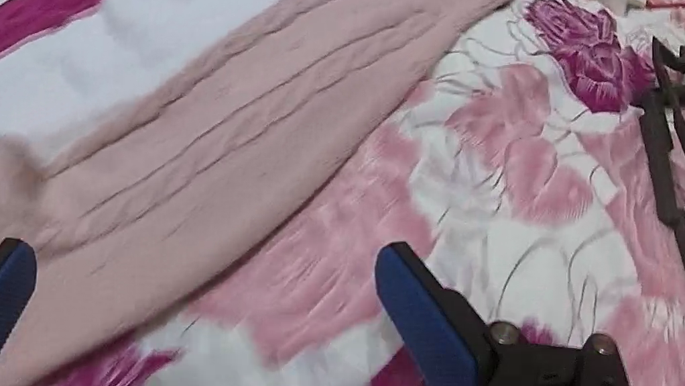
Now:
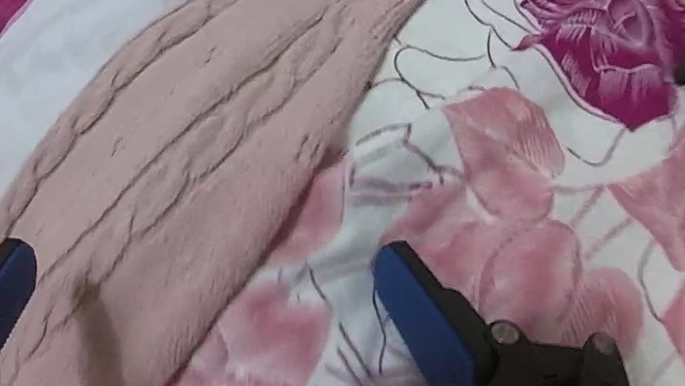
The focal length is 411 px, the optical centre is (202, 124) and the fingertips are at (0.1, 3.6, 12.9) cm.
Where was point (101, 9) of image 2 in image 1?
out of view
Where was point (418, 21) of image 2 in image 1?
[478, 27]
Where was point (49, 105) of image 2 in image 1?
[224, 14]
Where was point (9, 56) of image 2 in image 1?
out of view
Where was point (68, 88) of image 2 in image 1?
[247, 6]
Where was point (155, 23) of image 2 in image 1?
out of view
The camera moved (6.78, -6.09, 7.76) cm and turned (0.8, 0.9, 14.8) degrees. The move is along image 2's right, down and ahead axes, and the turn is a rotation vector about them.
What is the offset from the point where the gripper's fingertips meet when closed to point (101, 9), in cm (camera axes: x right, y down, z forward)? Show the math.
In image 1: out of view, so can't triangulate
Depth by eye ~ 22.2 cm
Right of the camera ~ -5.7 cm
Down from the camera ~ -6.6 cm
From the fingertips = (right, down, depth) - fingertips = (-5.7, -6.6, 22.2) - (0.1, 3.6, 12.9) = (-5.8, -10.2, 9.3) cm
Would closing now pinch that exact spot? no
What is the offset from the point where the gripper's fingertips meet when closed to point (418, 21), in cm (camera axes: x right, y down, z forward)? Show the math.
In image 1: (478, 27)
Lens distortion: too large to triangulate
Depth by eye ~ 13.5 cm
Right of the camera ~ 8.1 cm
Down from the camera ~ -3.9 cm
From the fingertips = (right, down, depth) - fingertips = (8.1, -3.9, 13.5) - (0.1, 3.6, 12.9) = (8.0, -7.5, 0.6) cm
Would closing now pinch that exact spot? no
